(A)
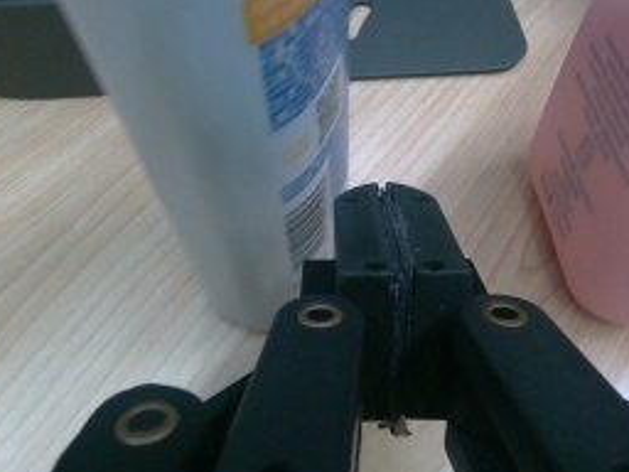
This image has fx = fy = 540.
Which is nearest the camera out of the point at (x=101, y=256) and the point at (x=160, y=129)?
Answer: The point at (x=160, y=129).
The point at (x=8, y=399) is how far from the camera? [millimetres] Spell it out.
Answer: One hundred forty-eight millimetres.
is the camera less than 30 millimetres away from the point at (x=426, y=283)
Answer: No.
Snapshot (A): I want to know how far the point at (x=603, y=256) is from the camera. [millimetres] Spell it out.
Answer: One hundred thirty-one millimetres.
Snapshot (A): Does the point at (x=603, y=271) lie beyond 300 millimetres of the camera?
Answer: No.
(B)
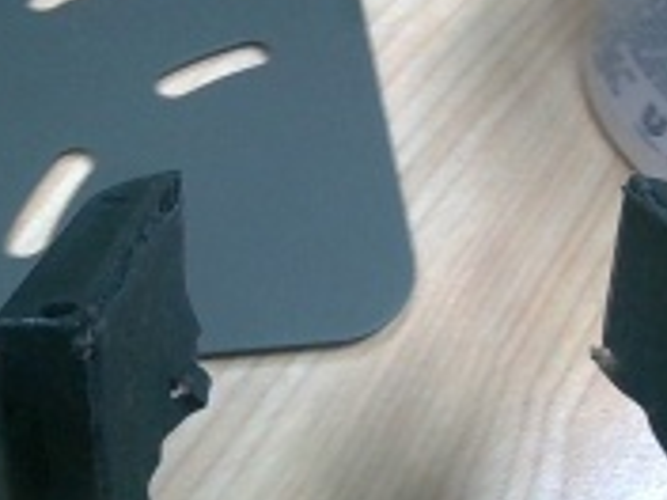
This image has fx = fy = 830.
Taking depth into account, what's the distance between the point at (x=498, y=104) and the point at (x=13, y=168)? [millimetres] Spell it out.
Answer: One hundred millimetres.
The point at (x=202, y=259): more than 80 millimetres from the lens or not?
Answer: Yes.
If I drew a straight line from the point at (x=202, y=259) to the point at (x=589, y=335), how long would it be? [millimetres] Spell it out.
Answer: Seventy-one millimetres.
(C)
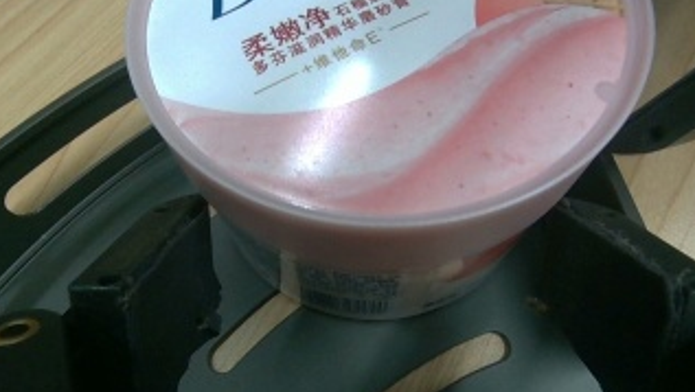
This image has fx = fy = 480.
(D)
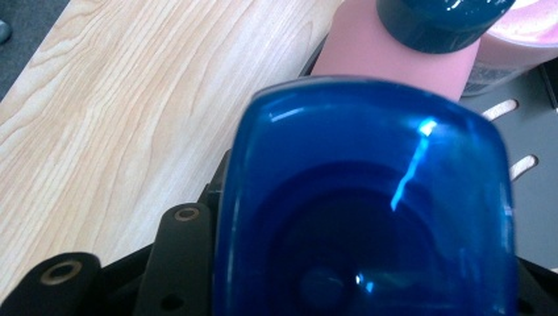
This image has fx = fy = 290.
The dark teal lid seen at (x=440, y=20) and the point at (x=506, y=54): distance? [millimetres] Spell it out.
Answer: Ninety-three millimetres.
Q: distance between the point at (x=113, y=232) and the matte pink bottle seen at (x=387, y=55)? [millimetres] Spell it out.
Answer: Two hundred fifteen millimetres.
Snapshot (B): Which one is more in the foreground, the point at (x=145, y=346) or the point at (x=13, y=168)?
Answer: The point at (x=145, y=346).
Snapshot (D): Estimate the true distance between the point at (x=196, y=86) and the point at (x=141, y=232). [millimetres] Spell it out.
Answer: One hundred sixteen millimetres.
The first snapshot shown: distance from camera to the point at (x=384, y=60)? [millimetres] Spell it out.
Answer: Two hundred seven millimetres.
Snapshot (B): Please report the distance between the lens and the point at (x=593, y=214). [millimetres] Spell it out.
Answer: One hundred sixty-two millimetres.
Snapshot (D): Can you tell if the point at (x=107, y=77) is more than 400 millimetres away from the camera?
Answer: No.
